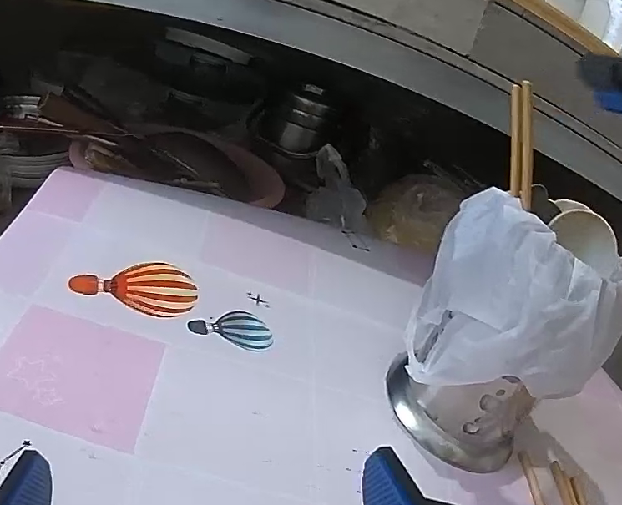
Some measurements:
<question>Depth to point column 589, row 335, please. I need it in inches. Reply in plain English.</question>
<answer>It's 10.5 inches away.</answer>
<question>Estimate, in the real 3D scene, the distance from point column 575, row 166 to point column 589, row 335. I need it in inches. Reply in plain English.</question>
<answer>Best guess: 11.5 inches.</answer>
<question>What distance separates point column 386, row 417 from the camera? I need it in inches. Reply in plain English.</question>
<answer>It's roughly 13.5 inches from the lens.</answer>
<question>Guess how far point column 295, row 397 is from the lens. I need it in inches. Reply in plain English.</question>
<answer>It's 12.9 inches away.</answer>
